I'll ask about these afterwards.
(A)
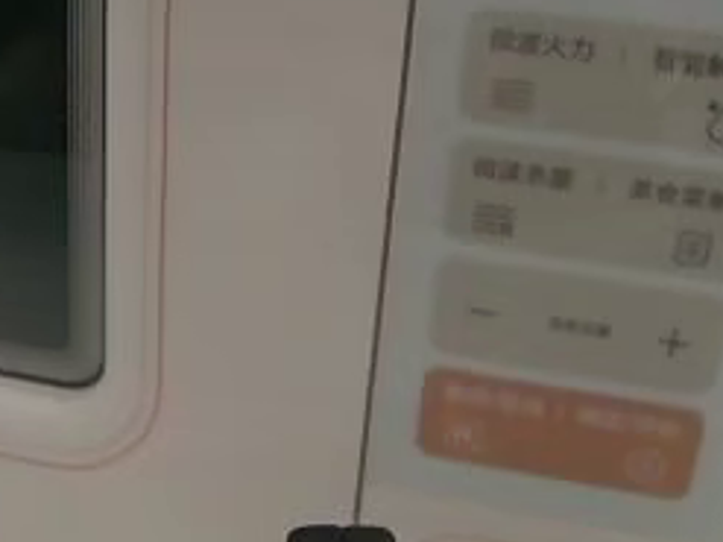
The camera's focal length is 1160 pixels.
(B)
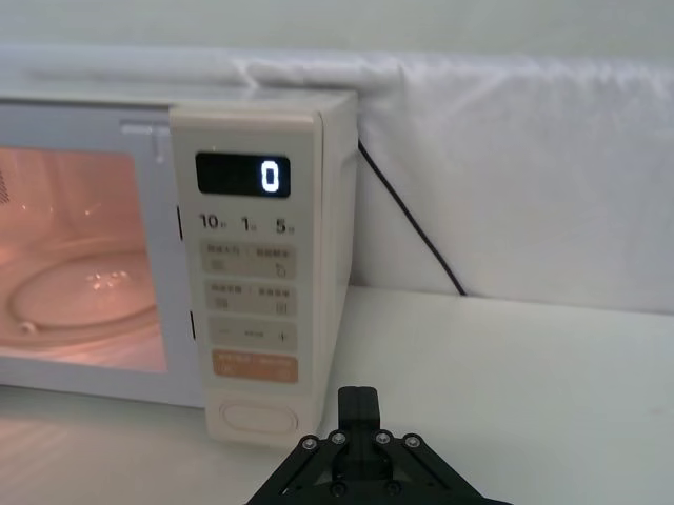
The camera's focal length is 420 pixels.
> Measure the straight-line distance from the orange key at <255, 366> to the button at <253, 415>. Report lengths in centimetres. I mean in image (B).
About 4 cm.
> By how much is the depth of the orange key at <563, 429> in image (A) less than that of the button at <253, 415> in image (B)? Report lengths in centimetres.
5 cm.
